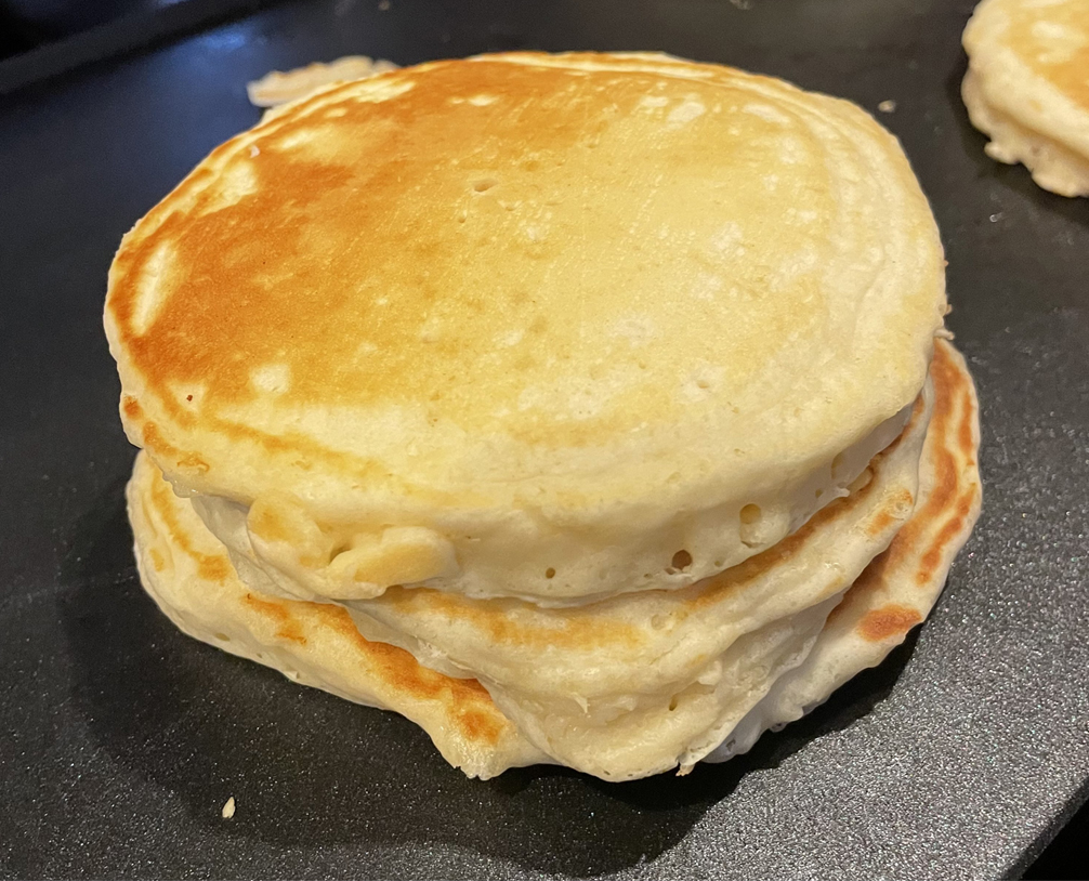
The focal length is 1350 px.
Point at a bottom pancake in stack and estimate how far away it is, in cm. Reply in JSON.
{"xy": [625, 641], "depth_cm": 18.5}
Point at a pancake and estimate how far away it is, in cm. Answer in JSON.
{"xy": [469, 708], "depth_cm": 20.4}
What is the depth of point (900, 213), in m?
0.20
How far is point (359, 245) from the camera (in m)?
0.20
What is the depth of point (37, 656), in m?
0.23
